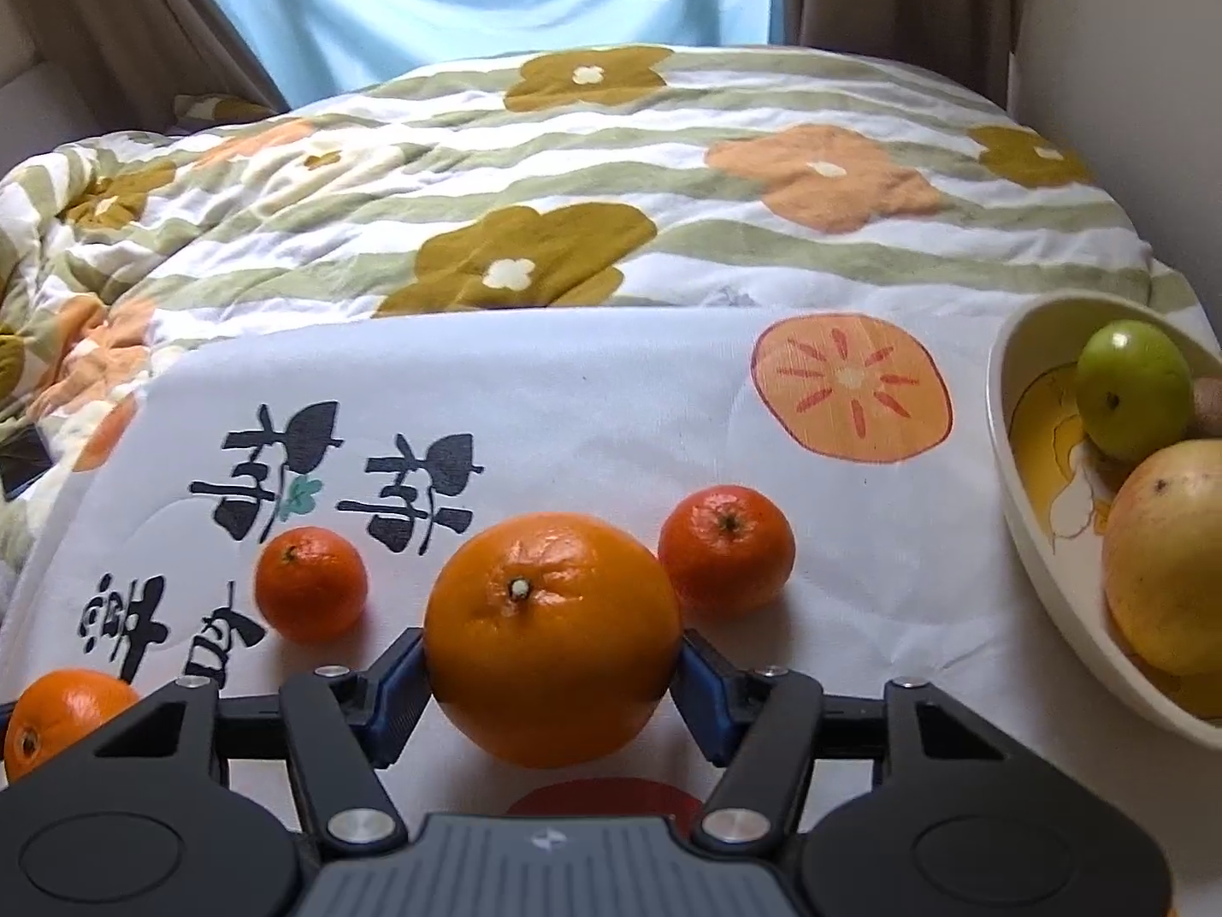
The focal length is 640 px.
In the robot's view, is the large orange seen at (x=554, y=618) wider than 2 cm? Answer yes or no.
yes

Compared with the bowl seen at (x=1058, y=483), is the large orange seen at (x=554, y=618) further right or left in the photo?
left

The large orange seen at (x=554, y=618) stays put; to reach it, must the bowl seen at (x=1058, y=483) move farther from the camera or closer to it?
closer

